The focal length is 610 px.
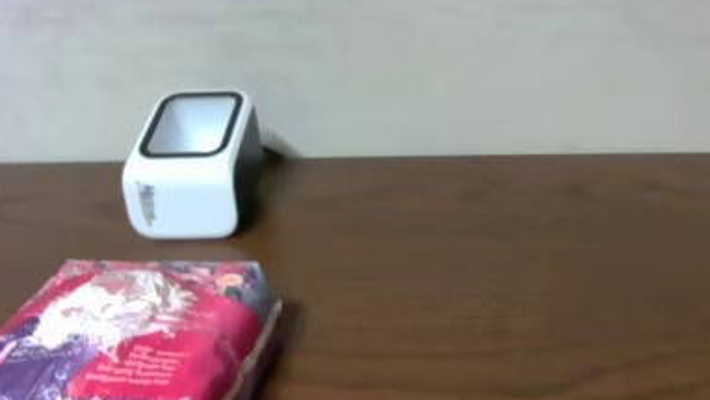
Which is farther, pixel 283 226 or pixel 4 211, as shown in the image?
pixel 4 211

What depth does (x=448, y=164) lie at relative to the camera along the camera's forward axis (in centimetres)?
58.5

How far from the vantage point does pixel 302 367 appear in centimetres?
35.4

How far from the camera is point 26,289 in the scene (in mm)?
468

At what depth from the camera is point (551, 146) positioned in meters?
0.583

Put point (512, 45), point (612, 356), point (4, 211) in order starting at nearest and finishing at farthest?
1. point (612, 356)
2. point (512, 45)
3. point (4, 211)

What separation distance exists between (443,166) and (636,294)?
0.250 meters

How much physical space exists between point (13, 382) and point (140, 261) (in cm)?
20.2

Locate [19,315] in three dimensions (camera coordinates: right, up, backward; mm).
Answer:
(-172, -61, -336)

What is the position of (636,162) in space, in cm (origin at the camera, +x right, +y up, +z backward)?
(26.9, 3.7, -54.8)

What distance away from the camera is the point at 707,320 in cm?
34.2

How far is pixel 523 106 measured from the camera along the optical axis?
570 mm

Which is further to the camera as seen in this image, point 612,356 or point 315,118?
point 315,118

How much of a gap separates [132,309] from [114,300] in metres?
0.015

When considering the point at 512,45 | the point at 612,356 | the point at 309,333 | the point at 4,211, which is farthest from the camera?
the point at 4,211

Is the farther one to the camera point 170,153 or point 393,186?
point 393,186

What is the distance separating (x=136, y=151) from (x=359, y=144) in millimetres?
208

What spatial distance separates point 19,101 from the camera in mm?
659

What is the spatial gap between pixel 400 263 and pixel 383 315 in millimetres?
62

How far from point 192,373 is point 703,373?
267 mm

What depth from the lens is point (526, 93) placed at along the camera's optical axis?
563 mm

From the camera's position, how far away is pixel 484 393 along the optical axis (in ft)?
1.035

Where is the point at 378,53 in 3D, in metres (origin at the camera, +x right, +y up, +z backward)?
(0.024, 0.135, -0.571)
